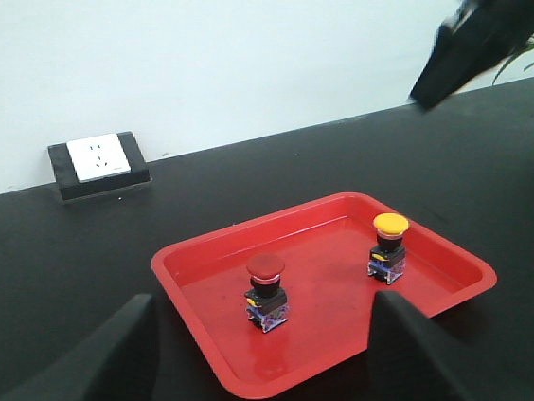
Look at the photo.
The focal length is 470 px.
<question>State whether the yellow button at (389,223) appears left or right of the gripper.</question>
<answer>Looks like right.</answer>
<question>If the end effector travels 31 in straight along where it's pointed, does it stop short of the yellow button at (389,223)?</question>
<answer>no</answer>
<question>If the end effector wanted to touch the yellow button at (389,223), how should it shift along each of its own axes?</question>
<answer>Go 5.6 in to the right, 5.5 in down and 14.9 in forward.</answer>
